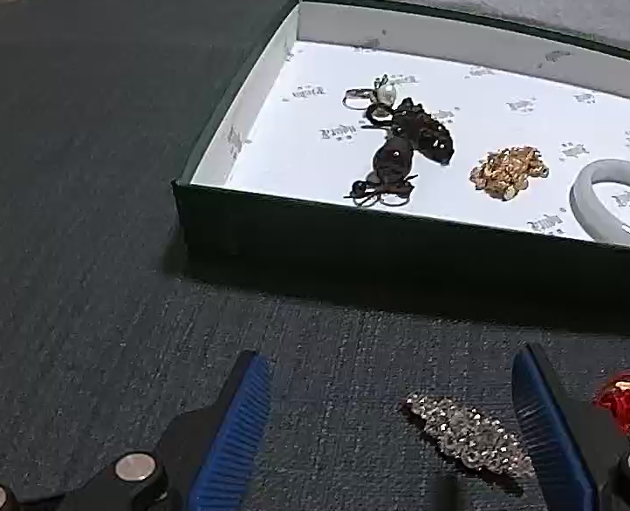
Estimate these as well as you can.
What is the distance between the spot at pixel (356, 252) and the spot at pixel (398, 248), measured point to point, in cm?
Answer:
Roughly 1.4 cm.
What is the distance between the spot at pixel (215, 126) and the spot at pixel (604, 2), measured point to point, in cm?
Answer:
Roughly 46.6 cm.
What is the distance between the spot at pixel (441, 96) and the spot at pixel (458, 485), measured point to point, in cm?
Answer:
Roughly 22.2 cm.
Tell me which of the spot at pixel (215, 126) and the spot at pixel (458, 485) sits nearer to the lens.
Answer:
The closer one is the spot at pixel (458, 485).
